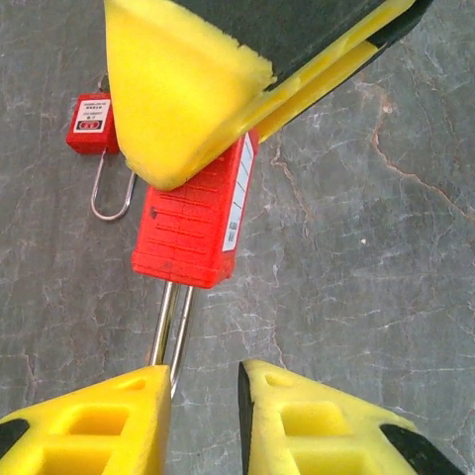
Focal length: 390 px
fingertip line-up move for the red safety padlock ... left by 0.1 inches, up by 1.5 inches
fingertip plane to the red safety padlock ... 0.4 inches
